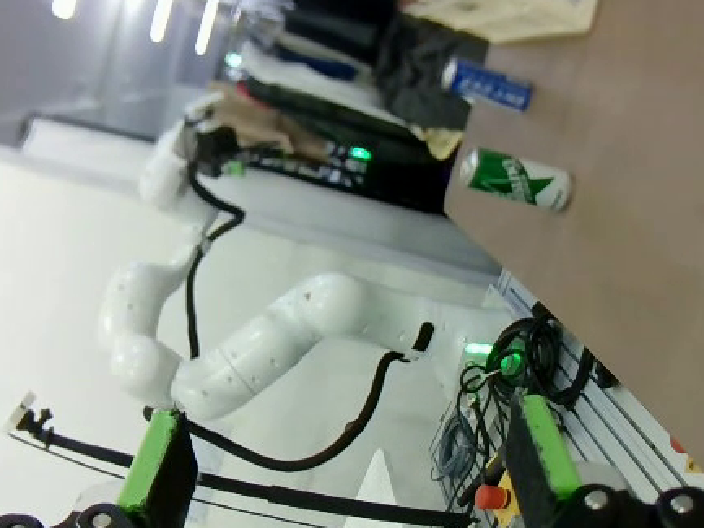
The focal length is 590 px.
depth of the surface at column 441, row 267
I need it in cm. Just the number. 176.5
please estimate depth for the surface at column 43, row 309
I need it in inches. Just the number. 63.4
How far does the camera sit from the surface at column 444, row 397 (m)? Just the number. 1.769
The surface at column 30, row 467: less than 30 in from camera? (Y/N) N
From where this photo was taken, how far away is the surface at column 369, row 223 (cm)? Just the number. 184.7
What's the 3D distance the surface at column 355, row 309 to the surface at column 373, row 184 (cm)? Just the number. 97.0
